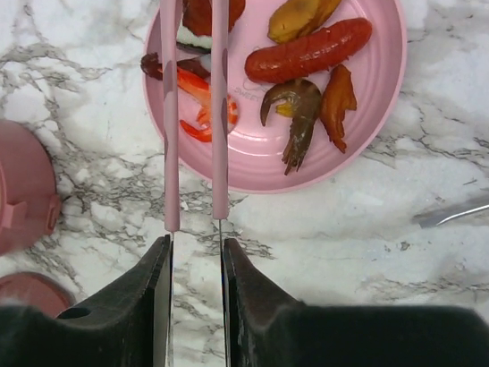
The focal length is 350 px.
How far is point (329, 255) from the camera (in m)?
0.290
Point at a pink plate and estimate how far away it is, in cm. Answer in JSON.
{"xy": [376, 67], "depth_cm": 25.8}
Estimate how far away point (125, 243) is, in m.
0.343
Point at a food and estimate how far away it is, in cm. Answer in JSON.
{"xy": [316, 52], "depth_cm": 25.4}
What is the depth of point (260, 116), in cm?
28.3
